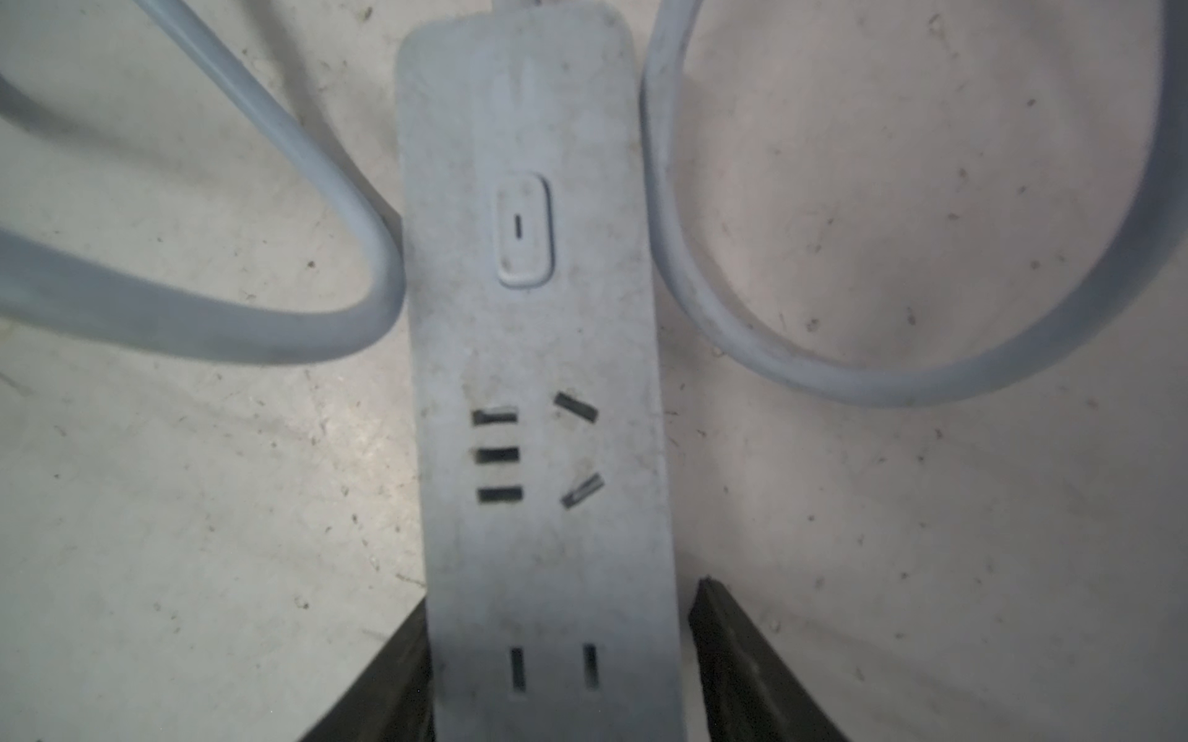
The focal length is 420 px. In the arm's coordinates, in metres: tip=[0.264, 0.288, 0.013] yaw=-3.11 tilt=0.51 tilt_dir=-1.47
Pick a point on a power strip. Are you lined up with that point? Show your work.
Power strip: at (591, 485)
Going straight down, the gripper lands at: (580, 607)
Gap right in the image: about 0.003 m
Gap up in the image: about 0.030 m
Image right, in the arm's axes = (cos(yaw), sin(yaw)) = (cos(-3.11), sin(-3.11)) = (-1.000, -0.032)
Image up, in the arm's axes = (-sin(yaw), cos(yaw)) = (0.032, -1.000)
Move = gap right * image right + gap up * image up = 0.003 * (-1.000, -0.032) + 0.030 * (0.032, -1.000) = (-0.002, -0.030) m
Goal = tip + move = (0.264, 0.288) + (-0.002, -0.030) = (0.262, 0.258) m
Distance to move = sqrt((-0.002)^2 + (-0.030)^2) = 0.030 m
Lined up (within 0.02 m)? 0.030 >= 0.02, so no
